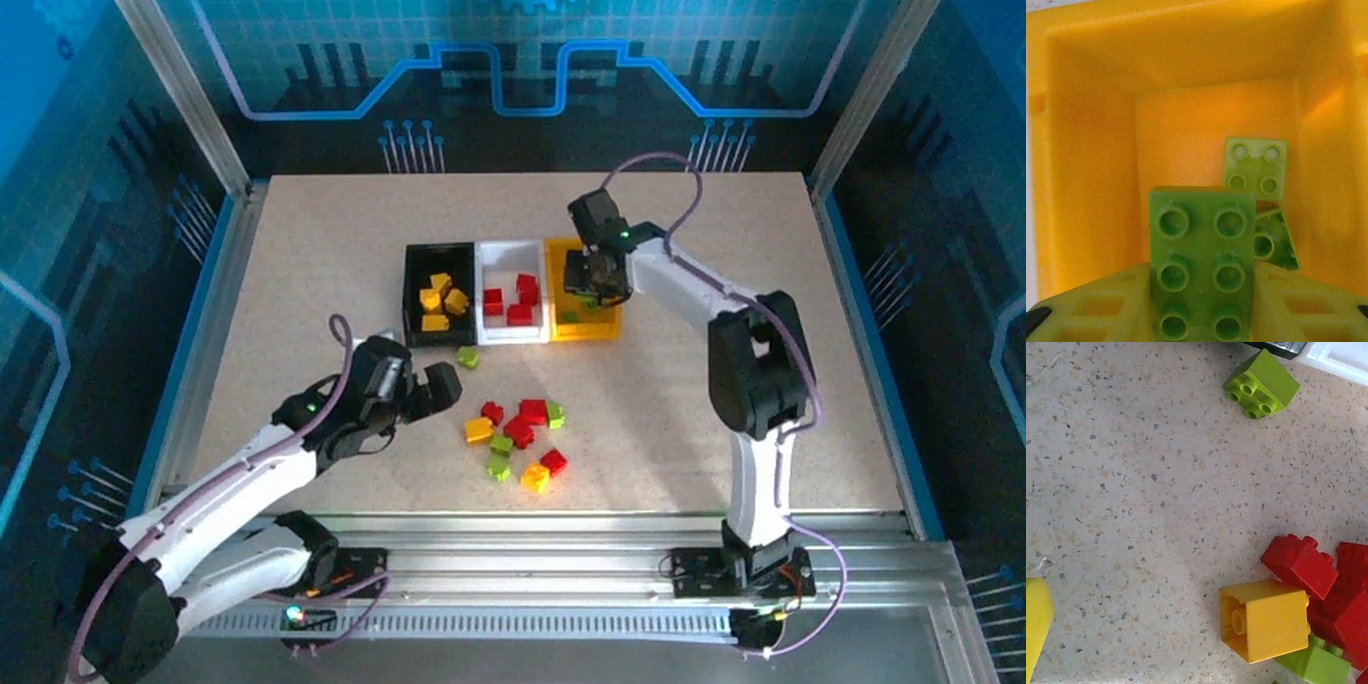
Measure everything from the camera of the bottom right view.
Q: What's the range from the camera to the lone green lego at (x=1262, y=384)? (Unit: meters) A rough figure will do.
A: 0.19 m
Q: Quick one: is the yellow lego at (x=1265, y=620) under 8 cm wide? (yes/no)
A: yes
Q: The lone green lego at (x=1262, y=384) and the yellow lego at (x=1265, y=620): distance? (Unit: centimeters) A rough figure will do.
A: 13 cm
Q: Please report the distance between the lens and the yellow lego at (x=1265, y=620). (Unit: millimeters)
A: 180 mm
